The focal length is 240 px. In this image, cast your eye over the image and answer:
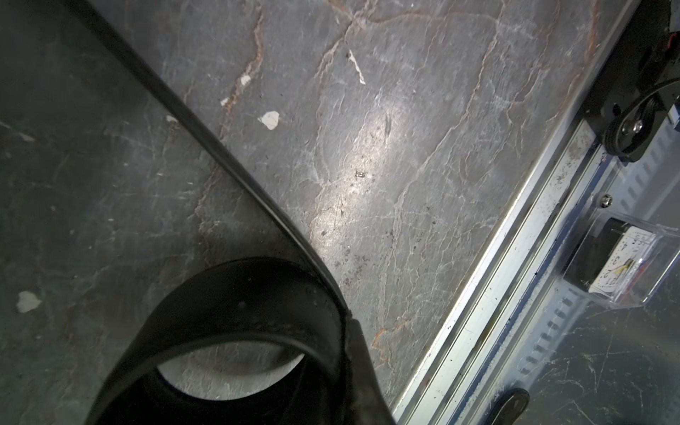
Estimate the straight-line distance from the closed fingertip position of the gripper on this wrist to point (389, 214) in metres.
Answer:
0.064

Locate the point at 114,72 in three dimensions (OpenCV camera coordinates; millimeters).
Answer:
(-79, -44, 83)

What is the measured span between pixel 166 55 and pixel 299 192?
0.068 meters

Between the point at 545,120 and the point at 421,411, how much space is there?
0.205m

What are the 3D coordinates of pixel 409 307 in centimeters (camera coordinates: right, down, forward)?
(4.4, 6.0, 14.9)

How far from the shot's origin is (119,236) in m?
0.094

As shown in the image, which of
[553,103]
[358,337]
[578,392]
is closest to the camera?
[358,337]

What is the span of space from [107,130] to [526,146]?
0.702 feet

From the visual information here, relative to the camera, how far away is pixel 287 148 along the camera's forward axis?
0.107 m

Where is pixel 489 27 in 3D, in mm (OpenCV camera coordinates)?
(80, -88, 126)

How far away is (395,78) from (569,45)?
12.2 cm

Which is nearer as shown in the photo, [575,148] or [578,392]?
[575,148]

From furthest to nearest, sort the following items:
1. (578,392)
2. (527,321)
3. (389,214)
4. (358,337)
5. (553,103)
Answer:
(578,392)
(527,321)
(553,103)
(389,214)
(358,337)

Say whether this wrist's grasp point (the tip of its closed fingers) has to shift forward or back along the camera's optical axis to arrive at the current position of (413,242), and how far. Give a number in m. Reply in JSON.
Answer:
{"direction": "forward", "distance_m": 0.044}

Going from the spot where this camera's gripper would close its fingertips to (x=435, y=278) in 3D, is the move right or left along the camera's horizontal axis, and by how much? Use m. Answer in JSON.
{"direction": "right", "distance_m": 0.061}

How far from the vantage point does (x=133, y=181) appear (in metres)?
0.091

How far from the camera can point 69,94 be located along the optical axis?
0.266ft

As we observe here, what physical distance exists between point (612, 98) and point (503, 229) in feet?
0.331

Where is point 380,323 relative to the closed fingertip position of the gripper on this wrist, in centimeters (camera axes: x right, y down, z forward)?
(2.5, 1.6, 4.8)

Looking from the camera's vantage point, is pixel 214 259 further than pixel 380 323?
No

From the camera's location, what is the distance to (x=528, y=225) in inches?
6.59

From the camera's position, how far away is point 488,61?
0.130 meters

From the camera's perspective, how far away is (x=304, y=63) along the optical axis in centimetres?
10.2

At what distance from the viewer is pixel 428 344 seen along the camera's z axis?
0.161 m

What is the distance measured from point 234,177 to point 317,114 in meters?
0.045

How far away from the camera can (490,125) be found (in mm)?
139

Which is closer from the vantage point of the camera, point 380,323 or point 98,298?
point 98,298
